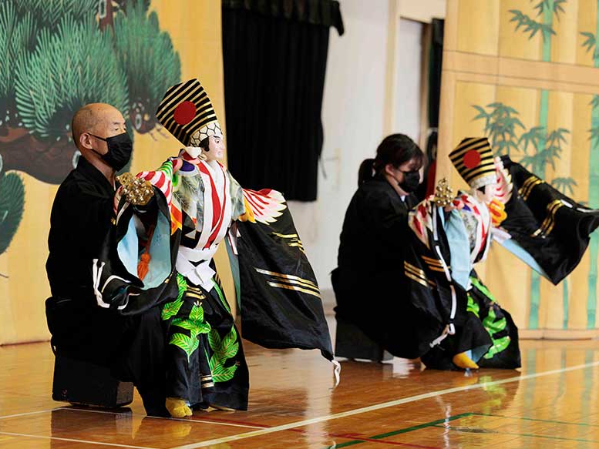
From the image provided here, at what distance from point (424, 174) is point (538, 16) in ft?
14.3

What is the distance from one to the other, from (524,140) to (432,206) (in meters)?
4.01

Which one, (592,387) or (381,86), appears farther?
(381,86)

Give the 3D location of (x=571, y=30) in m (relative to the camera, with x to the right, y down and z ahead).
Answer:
(1.84, -1.31, 13.07)

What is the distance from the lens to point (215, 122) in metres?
6.92

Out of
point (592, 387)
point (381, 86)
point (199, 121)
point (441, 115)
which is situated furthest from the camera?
point (381, 86)

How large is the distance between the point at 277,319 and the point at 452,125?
583 cm

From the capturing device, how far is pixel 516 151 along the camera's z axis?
509 inches

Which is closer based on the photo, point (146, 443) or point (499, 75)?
point (146, 443)

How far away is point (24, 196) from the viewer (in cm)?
1067

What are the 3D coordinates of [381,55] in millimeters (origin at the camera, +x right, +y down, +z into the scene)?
(770, -1582, 18027)

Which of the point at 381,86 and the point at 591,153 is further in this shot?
the point at 381,86

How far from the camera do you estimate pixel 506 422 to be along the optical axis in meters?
6.88

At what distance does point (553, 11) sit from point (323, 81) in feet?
11.9

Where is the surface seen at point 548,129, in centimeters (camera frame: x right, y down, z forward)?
(168, -64, 1303)

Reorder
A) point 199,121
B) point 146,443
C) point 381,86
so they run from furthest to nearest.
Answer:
point 381,86
point 199,121
point 146,443

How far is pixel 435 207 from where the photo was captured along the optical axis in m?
9.06

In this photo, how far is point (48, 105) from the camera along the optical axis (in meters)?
10.9

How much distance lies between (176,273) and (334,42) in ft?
35.6

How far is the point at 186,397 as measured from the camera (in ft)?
21.3

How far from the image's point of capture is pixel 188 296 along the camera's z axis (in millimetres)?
6698

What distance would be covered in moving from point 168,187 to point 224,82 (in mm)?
8630

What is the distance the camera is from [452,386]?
8.53m
